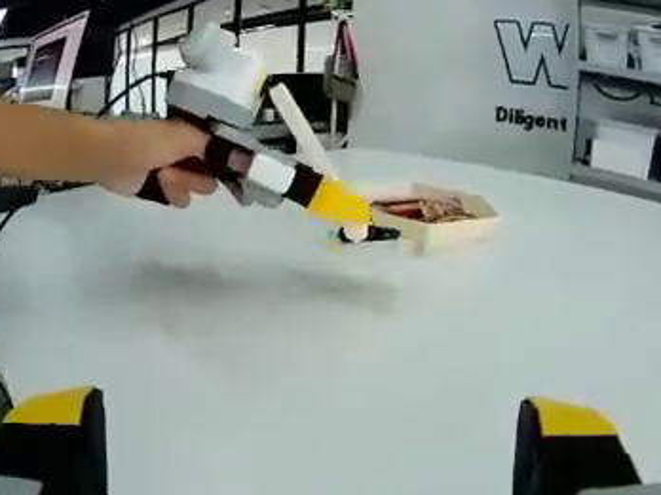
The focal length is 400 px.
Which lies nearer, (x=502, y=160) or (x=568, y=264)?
(x=568, y=264)

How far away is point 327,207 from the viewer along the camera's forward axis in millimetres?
281

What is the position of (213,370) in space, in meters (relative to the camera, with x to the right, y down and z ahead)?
(-0.067, 0.073, 0.220)

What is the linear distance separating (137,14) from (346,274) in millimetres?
5729

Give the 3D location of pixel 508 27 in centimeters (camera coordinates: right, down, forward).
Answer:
(121.0, -143.0, 217.5)

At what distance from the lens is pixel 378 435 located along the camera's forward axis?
0.596 feet

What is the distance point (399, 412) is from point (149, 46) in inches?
225.18

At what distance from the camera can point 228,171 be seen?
0.273m

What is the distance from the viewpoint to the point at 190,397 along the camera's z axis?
0.195 metres

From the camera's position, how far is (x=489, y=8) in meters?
2.187

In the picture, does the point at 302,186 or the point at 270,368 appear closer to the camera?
the point at 270,368

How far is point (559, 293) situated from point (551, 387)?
0.153 m

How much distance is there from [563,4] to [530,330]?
8.809ft

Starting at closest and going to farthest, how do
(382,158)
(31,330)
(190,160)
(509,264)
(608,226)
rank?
1. (31,330)
2. (190,160)
3. (509,264)
4. (608,226)
5. (382,158)

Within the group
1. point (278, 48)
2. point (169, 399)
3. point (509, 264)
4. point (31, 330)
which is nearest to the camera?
point (169, 399)

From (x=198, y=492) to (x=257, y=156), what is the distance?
20.7 centimetres

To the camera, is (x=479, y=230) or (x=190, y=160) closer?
(x=190, y=160)

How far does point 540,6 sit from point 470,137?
1069mm

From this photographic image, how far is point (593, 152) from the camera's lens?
5.795 feet

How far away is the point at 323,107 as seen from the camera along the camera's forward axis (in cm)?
293.2

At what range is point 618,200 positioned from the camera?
2.552 ft

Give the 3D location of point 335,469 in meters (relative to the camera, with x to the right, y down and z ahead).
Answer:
(0.004, 0.100, 0.160)

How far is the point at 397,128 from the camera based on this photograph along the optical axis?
278.9 cm
